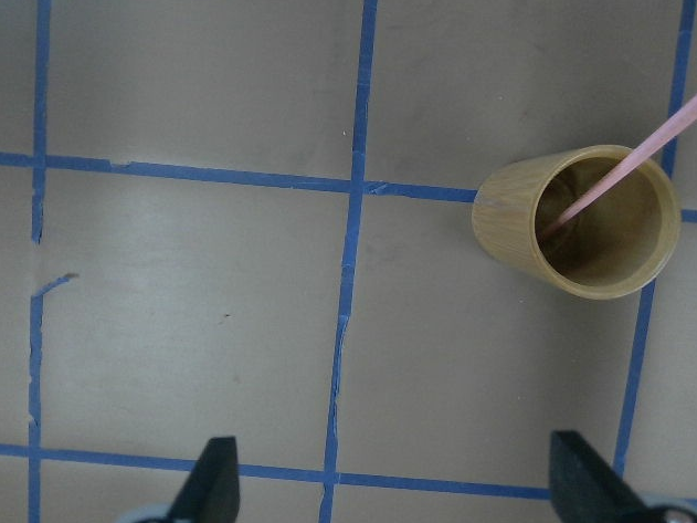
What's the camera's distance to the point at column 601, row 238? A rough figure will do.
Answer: ~34 centimeters
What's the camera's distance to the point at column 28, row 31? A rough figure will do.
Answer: ~38 centimeters
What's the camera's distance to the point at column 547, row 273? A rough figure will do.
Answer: ~28 centimeters
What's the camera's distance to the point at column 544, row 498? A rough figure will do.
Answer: ~43 centimeters
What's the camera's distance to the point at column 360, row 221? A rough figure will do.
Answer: ~40 centimeters
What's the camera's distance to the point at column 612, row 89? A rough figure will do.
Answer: ~39 centimeters
